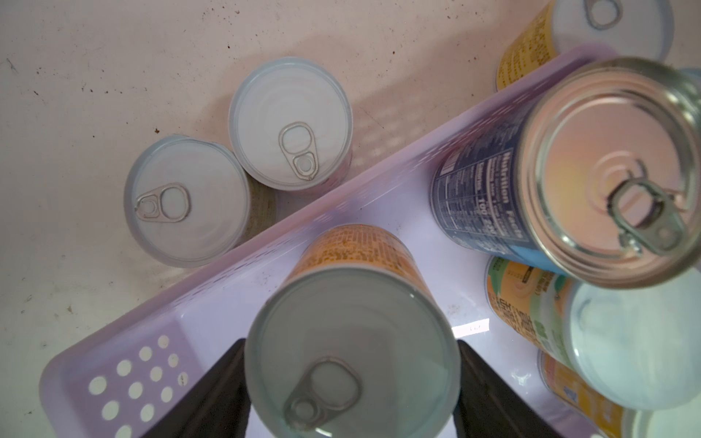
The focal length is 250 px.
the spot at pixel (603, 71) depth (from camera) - 9.8 centimetres
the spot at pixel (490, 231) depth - 12.9 centimetres
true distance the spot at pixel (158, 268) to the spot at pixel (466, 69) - 30.5 centimetres
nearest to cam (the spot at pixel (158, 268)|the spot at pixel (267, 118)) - the spot at pixel (267, 118)
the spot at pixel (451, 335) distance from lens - 8.9 centimetres
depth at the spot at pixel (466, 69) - 21.0 centimetres
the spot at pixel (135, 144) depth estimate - 20.7 centimetres
